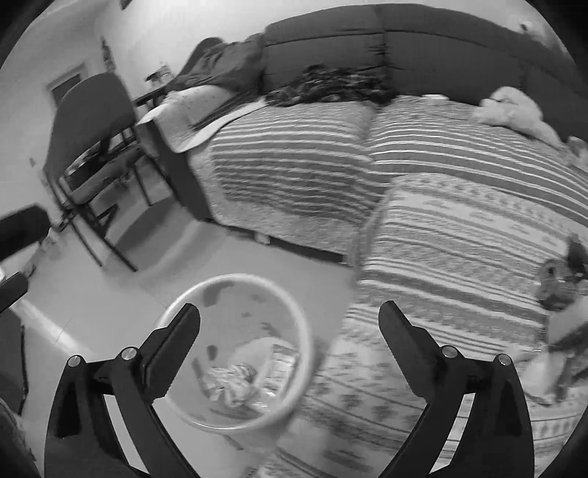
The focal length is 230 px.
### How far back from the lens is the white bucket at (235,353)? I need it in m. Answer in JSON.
{"estimate_m": 0.346}

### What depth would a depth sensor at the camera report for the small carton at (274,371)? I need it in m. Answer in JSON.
{"estimate_m": 0.310}

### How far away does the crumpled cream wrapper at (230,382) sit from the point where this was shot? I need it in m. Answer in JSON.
{"estimate_m": 0.287}

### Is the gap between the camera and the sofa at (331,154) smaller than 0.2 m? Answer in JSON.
{"estimate": false}

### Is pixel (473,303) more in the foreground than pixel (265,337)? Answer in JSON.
{"estimate": true}

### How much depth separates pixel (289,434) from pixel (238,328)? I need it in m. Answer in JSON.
{"estimate_m": 0.206}

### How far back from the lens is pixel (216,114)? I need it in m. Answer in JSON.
{"estimate_m": 0.694}

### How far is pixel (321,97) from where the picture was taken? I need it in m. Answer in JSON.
{"estimate_m": 0.546}

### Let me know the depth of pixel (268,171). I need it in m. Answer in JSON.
{"estimate_m": 0.509}

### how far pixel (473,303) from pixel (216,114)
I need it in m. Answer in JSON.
{"estimate_m": 0.869}

